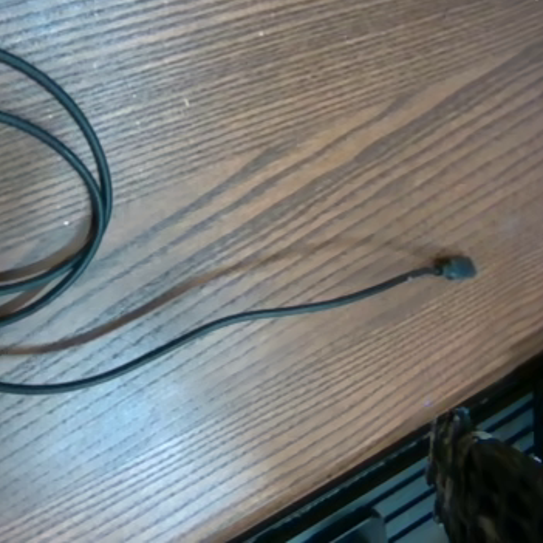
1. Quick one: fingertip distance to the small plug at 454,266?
Approximately 23.3 centimeters.
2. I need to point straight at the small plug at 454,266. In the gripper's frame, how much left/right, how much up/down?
Right: 14.1 centimeters, down: 5.1 centimeters.
